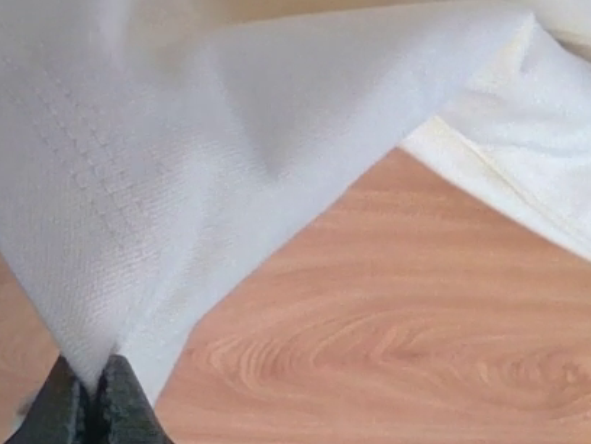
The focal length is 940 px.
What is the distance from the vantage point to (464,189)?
1.082 feet

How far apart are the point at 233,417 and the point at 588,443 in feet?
0.551

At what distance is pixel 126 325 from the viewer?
139mm

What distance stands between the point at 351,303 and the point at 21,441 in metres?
0.251

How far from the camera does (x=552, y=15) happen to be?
1.047 ft

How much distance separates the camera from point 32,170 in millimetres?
142

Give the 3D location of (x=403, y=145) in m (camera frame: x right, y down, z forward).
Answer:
(0.032, -0.024, 0.317)

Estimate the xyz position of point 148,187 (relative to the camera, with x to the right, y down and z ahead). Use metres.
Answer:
(-0.024, -0.005, 0.149)

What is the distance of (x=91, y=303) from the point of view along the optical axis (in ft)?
0.449

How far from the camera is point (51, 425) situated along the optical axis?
106 millimetres

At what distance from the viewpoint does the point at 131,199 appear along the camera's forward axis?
146mm

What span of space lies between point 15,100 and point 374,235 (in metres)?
0.203

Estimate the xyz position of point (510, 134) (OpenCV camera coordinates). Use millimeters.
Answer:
(63, -27, 310)

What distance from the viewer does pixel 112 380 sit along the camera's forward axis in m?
0.126

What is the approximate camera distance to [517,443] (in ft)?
1.367
